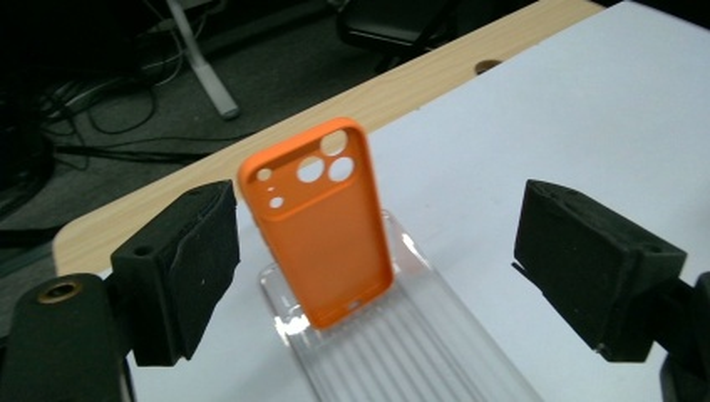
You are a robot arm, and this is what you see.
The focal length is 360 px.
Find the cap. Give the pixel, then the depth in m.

not in this picture

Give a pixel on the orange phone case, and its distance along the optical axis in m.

<324, 235>, 0.23 m

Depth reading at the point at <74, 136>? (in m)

about 1.35 m

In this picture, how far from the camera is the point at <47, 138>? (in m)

about 1.30 m

